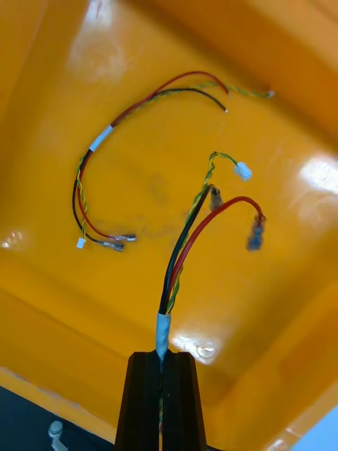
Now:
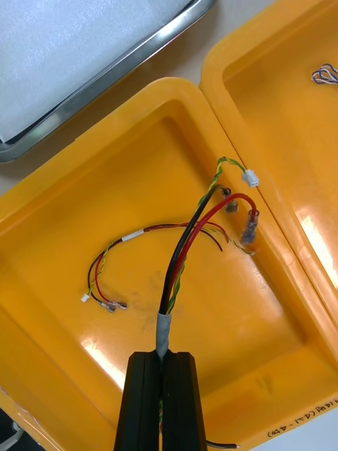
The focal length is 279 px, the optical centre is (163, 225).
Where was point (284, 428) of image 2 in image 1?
out of view
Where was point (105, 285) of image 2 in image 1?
[100, 219]
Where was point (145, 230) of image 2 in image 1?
[113, 124]
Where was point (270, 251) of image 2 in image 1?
[281, 28]
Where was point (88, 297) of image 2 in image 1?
[84, 240]
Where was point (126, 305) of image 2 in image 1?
[134, 235]
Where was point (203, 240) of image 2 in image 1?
[195, 104]
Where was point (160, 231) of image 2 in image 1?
[133, 117]
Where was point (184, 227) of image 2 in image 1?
[161, 98]
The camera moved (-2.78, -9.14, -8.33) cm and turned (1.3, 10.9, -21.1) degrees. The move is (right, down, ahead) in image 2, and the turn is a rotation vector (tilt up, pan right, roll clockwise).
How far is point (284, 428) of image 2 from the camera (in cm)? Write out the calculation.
In image 1: out of view, so can't triangulate
Estimated depth ≈ 27.6 cm
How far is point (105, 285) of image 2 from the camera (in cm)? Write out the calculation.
In image 1: (100, 219)
Lens distortion: small
Corrected for the turn = (100, 219) rotated by (-1.3, -10.9, 21.1) degrees = (48, 191)
Disparity in y = 191 - 285 = -94 px
Pixels from centre = 191 - 225 = -34 px
Depth = (focal length · move down - pixels from centre · move ahead) / disparity = (279 · (-9.14) - (-34) · (-8.33)) / (-94) = (-2550.06 - 283.22) / (-94) = -2833.28 / (-94) = 30.1 cm
